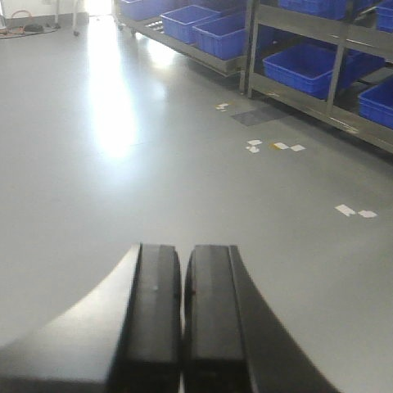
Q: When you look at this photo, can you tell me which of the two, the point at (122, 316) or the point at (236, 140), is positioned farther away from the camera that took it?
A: The point at (236, 140)
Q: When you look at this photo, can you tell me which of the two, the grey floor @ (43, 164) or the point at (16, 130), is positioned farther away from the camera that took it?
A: The point at (16, 130)
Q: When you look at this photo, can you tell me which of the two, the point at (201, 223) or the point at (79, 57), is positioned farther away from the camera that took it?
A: The point at (79, 57)
